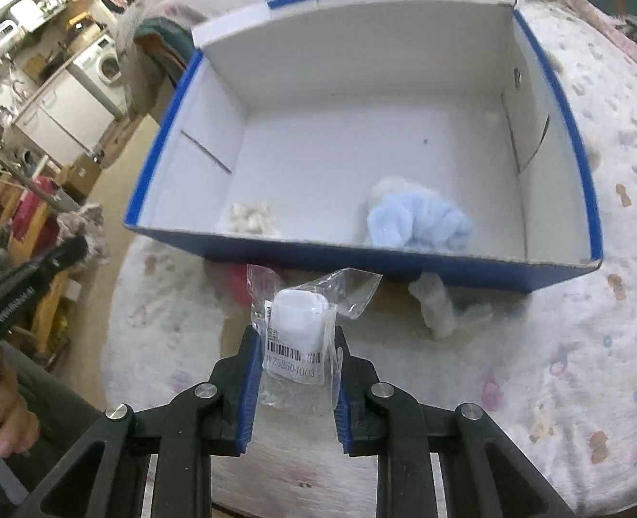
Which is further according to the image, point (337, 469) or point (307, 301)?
point (337, 469)

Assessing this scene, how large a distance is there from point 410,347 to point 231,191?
10.26 inches

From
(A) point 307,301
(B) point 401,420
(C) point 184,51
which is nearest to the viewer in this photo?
(B) point 401,420

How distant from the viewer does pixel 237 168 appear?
0.342 m

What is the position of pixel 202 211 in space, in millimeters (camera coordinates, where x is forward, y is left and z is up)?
(302, 125, 52)

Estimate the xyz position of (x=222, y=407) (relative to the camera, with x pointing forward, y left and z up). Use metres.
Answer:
(0.073, 0.027, -0.042)

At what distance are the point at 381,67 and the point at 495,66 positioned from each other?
0.126 m

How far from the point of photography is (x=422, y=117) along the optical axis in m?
0.275

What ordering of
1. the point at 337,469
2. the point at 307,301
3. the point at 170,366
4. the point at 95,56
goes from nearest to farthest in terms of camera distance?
1. the point at 307,301
2. the point at 337,469
3. the point at 170,366
4. the point at 95,56

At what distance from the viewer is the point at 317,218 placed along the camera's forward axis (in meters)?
0.284

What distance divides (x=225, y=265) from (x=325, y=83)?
9.39 inches

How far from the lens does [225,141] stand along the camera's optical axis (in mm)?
323

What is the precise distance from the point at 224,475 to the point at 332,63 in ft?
1.386

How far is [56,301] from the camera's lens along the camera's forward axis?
38.79 inches

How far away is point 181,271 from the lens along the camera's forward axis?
1.036 ft

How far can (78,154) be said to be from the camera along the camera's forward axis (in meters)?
1.746

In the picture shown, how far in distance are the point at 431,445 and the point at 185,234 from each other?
0.606ft

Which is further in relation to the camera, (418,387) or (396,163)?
(396,163)

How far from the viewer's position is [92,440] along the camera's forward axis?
4.6 cm

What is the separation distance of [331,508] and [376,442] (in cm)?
18.2

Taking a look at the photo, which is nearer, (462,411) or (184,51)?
(462,411)

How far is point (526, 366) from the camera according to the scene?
17.6 centimetres

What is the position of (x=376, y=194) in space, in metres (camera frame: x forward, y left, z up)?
(0.240, -0.049, 0.053)
